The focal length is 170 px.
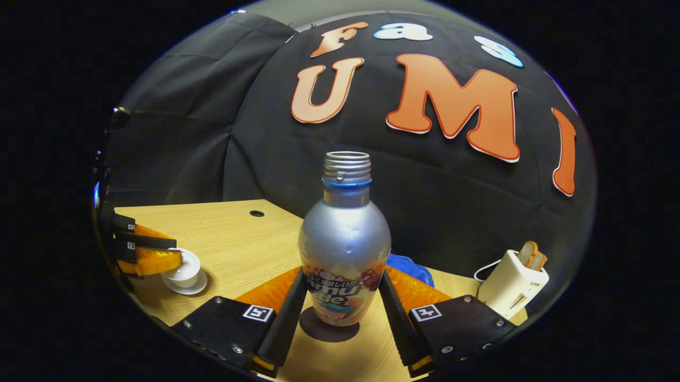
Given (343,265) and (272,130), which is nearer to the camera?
(343,265)

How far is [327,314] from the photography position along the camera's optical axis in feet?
0.373

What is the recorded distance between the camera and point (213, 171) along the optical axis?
617mm

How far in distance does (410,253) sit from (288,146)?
52.1cm

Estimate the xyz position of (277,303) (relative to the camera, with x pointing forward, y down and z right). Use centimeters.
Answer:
(8.0, 7.6, -4.0)

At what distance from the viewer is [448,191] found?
0.318m

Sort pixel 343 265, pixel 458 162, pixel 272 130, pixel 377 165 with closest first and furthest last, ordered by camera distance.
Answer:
pixel 343 265 < pixel 458 162 < pixel 377 165 < pixel 272 130

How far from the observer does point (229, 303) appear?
62 mm

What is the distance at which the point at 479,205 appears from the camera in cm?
28.2

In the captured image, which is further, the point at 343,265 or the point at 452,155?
the point at 452,155

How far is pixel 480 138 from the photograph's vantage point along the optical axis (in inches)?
9.79

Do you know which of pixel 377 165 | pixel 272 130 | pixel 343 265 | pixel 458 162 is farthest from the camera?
pixel 272 130

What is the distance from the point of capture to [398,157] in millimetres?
359

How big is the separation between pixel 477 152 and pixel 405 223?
0.840ft

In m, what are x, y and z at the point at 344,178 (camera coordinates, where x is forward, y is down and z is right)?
(0.085, -0.010, 0.001)

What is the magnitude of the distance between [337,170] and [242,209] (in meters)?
0.507

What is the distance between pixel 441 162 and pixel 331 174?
1.051ft

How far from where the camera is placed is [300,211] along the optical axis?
556mm

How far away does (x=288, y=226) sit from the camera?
1.469 ft

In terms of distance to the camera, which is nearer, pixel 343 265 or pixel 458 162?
pixel 343 265

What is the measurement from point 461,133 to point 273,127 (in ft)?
1.887

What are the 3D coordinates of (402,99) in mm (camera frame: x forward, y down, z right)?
(319, -254, 143)

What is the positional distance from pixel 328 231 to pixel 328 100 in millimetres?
466
